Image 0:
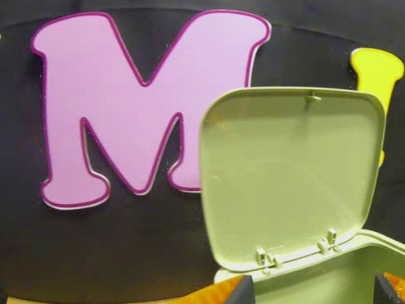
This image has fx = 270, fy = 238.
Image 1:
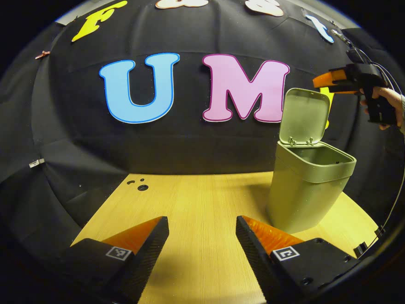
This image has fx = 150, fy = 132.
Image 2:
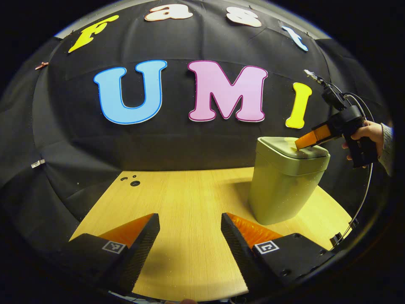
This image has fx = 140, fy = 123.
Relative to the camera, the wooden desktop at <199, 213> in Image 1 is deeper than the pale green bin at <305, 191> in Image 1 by 0.206 m.
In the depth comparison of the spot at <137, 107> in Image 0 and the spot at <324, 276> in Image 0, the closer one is the spot at <324, 276> in Image 0.
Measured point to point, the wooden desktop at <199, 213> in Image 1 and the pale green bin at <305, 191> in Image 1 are 0.352 m apart.
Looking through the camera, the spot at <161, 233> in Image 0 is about 0.410 m away.
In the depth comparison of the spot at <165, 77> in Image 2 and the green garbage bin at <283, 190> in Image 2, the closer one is the green garbage bin at <283, 190> in Image 2.
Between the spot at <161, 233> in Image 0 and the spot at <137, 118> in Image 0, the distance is 0.204 m.
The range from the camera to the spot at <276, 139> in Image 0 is 0.204 m.
